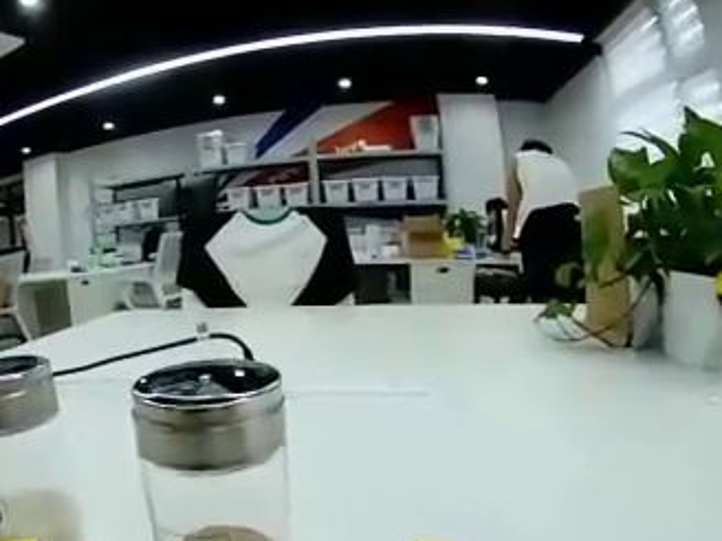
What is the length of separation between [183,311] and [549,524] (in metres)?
1.029

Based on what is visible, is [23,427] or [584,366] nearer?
[23,427]

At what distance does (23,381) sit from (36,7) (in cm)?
316.5

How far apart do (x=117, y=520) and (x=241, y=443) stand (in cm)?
17.7

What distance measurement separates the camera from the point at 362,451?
348mm

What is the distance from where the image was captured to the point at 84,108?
4.690 metres

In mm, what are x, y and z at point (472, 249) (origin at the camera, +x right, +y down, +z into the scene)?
(724, -147, 2960)

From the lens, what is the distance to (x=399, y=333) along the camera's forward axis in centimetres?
80.1

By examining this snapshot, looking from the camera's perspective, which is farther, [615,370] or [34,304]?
[34,304]

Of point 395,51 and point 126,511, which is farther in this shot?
point 395,51

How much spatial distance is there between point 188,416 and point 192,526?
0.135 feet

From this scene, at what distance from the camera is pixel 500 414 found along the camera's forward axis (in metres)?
0.425

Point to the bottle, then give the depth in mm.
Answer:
(216, 506), 131 mm

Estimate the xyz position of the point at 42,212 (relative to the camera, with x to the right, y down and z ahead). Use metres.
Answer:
(-3.935, -0.889, 4.888)

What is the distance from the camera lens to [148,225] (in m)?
5.324

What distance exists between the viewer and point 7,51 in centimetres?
231.3

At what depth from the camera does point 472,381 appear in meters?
0.527

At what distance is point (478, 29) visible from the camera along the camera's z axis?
10.937 feet
